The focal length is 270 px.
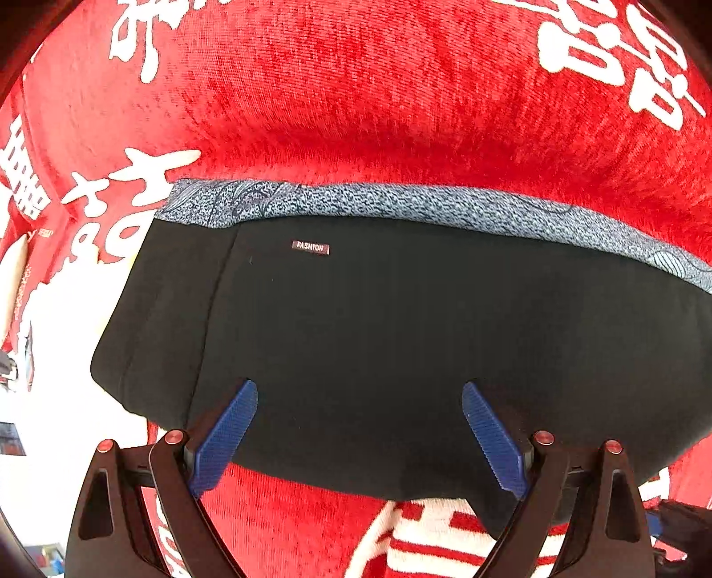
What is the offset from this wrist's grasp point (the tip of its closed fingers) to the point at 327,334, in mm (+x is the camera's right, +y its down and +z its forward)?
(-17, -17, 24)

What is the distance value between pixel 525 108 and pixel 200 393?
0.908 feet

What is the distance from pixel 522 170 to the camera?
166mm

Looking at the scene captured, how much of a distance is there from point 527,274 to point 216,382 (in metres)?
0.207

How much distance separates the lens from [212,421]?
7.7cm

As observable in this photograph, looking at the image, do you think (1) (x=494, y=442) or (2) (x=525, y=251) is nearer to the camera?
(1) (x=494, y=442)

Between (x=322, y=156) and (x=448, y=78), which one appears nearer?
(x=448, y=78)

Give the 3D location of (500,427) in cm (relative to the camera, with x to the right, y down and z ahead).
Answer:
(4.5, 4.0, 7.2)

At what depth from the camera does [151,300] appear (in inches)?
6.72

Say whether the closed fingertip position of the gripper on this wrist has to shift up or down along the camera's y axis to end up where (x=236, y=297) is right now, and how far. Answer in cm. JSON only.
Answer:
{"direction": "up", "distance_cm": 3.8}

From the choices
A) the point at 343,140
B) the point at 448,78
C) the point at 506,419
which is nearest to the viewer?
the point at 506,419

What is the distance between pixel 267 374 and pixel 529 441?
0.135 m

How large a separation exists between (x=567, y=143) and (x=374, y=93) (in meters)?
0.138

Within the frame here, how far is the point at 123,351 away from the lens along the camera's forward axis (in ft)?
0.519

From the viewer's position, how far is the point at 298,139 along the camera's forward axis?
0.618 feet

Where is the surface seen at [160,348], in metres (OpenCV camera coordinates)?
(-0.141, 0.033, 0.158)

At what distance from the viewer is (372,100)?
14.5 cm

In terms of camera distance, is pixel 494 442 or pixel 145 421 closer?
pixel 494 442

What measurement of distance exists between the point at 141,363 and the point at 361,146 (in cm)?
23.5

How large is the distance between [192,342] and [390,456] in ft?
0.470

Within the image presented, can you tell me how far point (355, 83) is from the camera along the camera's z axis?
0.135 m

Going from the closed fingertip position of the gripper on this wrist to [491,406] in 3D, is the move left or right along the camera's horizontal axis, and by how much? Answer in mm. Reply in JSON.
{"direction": "right", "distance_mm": 48}

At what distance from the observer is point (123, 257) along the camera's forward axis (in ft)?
0.678

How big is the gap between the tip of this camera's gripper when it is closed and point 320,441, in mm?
48

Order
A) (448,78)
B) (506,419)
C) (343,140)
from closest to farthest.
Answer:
(506,419) → (448,78) → (343,140)

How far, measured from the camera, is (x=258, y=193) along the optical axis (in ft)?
0.580

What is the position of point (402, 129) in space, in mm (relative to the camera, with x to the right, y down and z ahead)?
(32, -122, 164)
